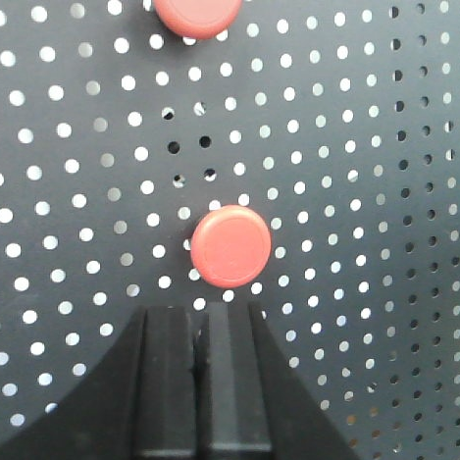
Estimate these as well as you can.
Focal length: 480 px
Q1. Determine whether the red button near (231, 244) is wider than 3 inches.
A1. Nope

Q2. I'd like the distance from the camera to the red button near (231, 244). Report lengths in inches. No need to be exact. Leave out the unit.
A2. 9

